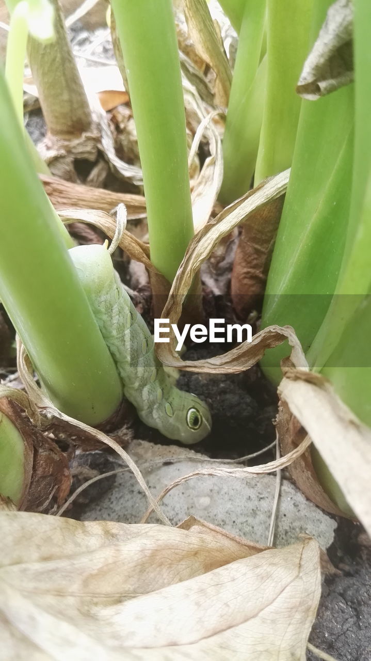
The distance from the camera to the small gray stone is 8.1 inches.
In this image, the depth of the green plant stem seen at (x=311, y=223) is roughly 6.9 inches.
